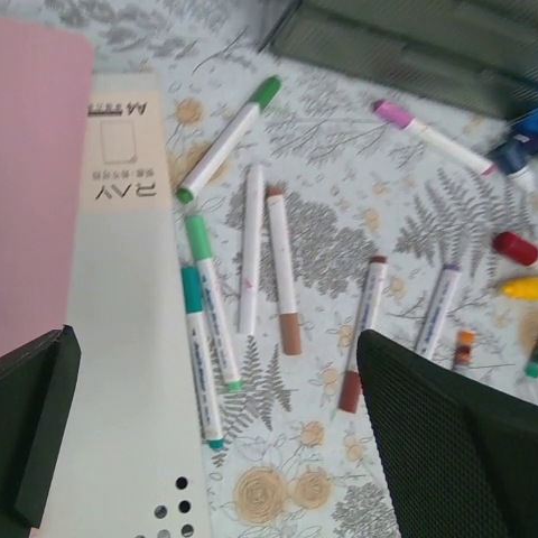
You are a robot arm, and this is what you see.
1. what depth is the small yellow bottle at
I need it in cm. Round it. Answer in JSON.
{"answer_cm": 41}
2. how much left or right till im lined up with the small yellow bottle
I need it in cm. Round it. Answer in JSON. Use signs: + is right.
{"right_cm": 27}
